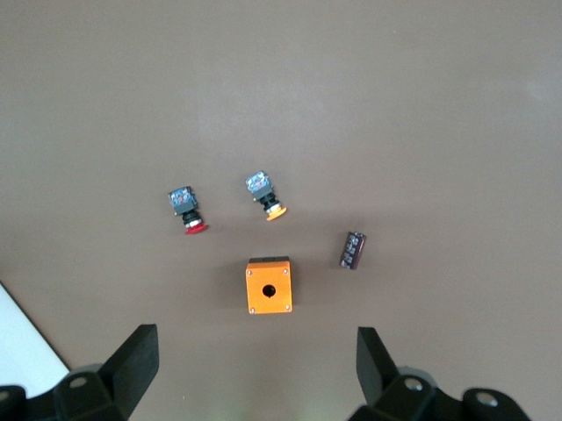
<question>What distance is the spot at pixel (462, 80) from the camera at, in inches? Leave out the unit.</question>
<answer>22.0</answer>
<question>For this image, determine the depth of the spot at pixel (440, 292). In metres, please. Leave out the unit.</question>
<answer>0.622</answer>
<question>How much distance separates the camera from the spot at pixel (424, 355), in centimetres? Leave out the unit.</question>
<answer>64.3</answer>
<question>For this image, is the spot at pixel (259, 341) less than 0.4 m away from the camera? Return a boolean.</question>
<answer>False</answer>
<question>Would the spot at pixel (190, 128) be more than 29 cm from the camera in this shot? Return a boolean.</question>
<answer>True</answer>
